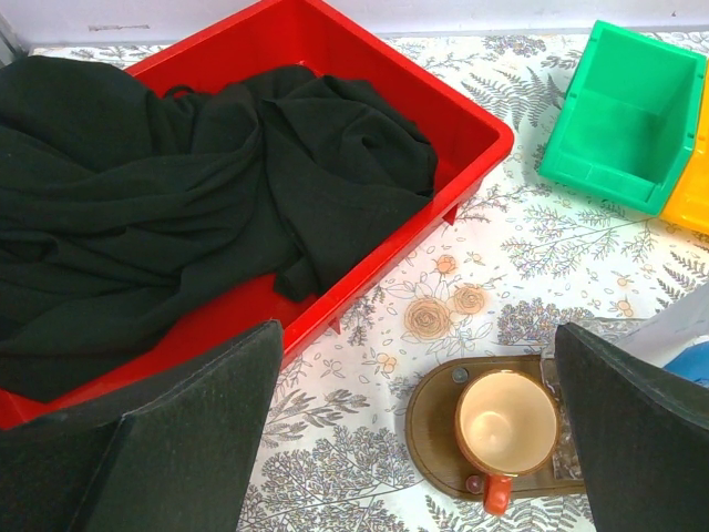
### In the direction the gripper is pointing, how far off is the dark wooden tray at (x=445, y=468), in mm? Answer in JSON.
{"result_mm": 23}

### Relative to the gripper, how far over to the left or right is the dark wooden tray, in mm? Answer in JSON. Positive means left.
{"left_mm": -15}

